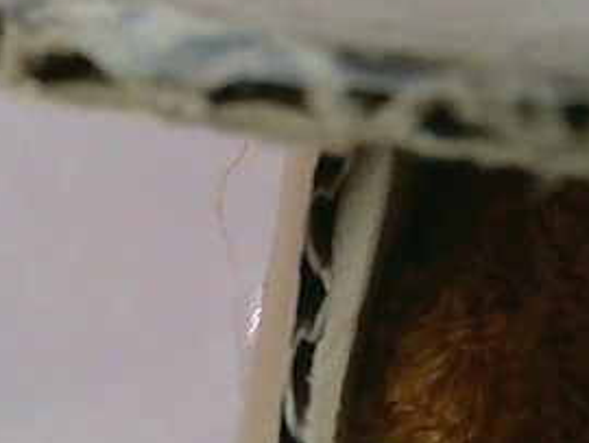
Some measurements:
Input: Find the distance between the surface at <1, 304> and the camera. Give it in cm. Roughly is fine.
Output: It's 40 cm away.
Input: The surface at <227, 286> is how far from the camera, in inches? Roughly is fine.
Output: About 14 in from the camera.
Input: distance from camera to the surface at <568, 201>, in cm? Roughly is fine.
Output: Its depth is about 16 cm.
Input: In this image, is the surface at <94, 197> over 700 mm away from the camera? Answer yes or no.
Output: No
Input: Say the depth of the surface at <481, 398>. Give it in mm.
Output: The surface at <481, 398> sits about 157 mm away.
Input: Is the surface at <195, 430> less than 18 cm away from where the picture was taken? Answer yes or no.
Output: No
